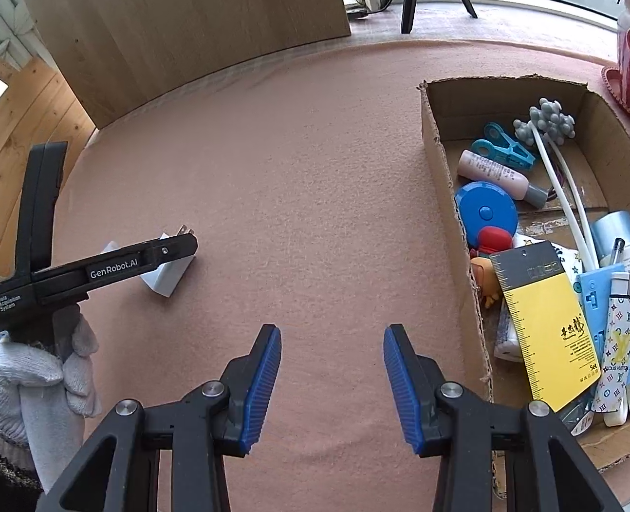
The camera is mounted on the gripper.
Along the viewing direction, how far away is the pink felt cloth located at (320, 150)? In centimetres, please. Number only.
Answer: 26.2
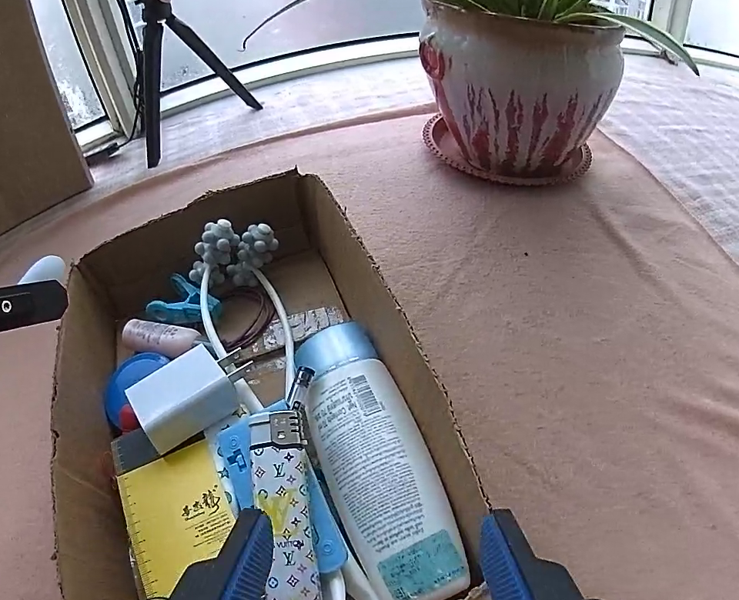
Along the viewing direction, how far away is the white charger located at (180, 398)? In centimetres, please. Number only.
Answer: 19.7
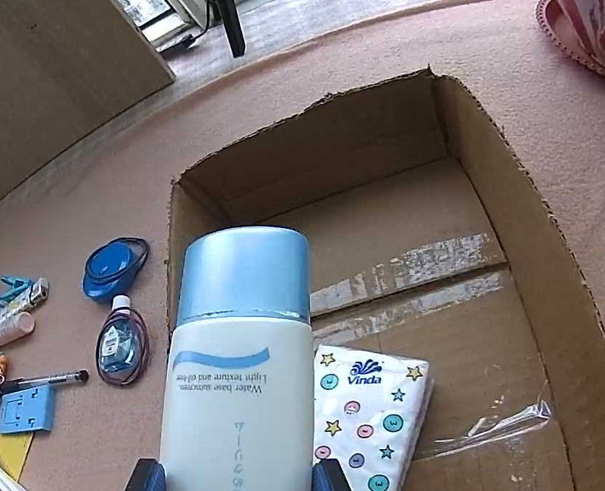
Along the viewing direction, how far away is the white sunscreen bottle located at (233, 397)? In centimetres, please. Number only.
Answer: 10.1
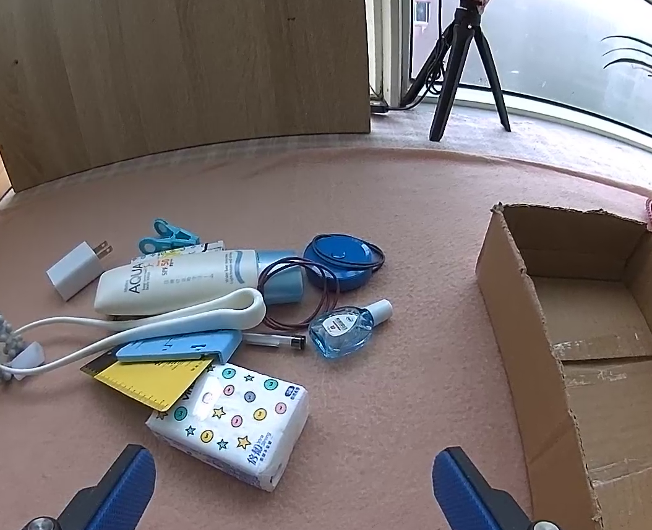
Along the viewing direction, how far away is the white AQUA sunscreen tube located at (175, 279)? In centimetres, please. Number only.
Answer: 23.1
